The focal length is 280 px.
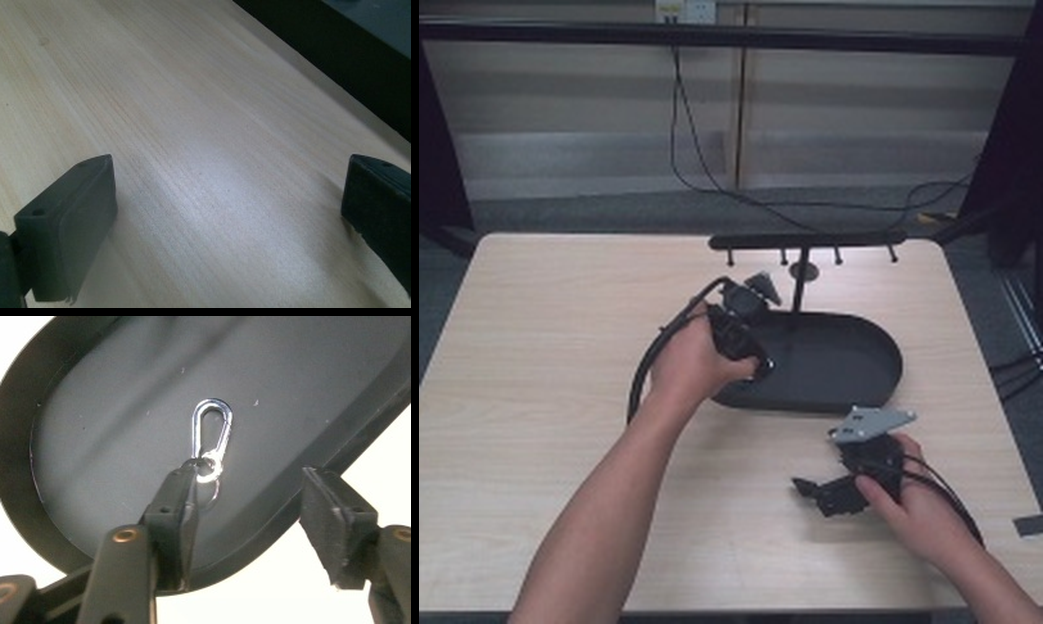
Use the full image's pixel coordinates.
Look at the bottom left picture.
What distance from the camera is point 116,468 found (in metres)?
0.165

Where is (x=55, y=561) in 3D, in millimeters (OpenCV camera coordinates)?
(-70, 43, 135)

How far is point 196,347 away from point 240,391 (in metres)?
0.038

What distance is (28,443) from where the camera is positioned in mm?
163

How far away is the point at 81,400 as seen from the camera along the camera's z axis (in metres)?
0.167

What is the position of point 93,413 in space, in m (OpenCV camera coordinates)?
(-0.065, -0.033, 0.167)

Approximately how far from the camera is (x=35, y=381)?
0.156 m

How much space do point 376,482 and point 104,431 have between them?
6.61 inches

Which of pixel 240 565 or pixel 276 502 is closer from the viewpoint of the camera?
pixel 240 565

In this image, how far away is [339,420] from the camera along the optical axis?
169 millimetres

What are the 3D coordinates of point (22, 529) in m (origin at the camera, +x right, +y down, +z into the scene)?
(-0.085, 0.028, 0.134)

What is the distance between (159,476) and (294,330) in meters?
0.125

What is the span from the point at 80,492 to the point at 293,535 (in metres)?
0.126

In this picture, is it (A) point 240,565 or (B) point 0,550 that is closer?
(A) point 240,565

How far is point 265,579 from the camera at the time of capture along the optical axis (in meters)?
0.160

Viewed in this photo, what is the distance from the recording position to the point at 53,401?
167 mm

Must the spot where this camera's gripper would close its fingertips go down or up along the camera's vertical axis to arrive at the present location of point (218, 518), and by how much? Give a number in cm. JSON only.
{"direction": "down", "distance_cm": 2.1}

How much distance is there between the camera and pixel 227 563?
15.2 cm

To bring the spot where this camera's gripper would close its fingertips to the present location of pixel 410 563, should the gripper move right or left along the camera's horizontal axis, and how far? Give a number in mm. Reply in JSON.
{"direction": "right", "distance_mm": 27}

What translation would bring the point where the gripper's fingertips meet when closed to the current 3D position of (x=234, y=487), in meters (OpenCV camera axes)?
(0.000, 0.003, 0.052)

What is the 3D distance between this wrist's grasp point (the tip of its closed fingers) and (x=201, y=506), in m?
0.056

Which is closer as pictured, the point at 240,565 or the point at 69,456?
the point at 240,565

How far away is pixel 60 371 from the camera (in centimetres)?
16.7

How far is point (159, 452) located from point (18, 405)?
76 millimetres

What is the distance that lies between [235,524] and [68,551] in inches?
3.60
